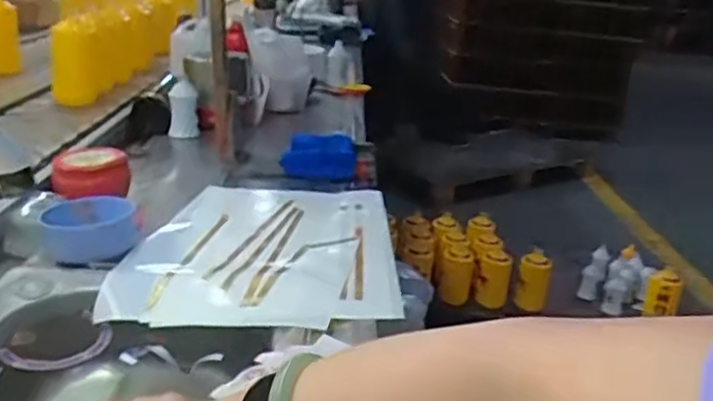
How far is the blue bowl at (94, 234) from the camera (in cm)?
83.1
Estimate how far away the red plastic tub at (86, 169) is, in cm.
97.8
